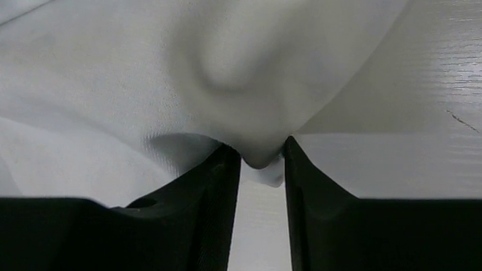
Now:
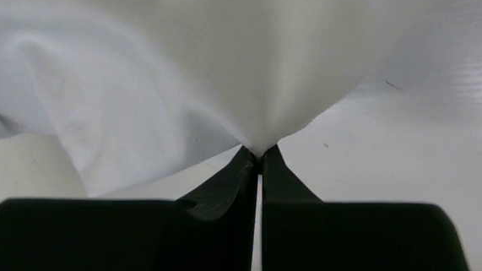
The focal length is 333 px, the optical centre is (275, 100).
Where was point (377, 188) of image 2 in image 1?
hidden
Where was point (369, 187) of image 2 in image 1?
hidden
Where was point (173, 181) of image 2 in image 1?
hidden
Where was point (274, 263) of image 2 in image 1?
on the gripper
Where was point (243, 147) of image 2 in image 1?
on the gripper
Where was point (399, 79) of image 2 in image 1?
[477, 115]
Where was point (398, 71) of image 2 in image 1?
[479, 102]
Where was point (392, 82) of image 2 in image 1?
[463, 118]
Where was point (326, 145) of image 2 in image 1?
hidden
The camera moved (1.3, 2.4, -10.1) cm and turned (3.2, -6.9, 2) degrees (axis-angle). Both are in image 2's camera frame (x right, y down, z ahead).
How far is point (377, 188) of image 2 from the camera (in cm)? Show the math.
Same point in image 1: hidden, so can't triangulate
Depth by eye ~ 26.8 cm
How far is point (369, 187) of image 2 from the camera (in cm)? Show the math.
Same point in image 1: hidden, so can't triangulate
Depth by eye ~ 27.0 cm
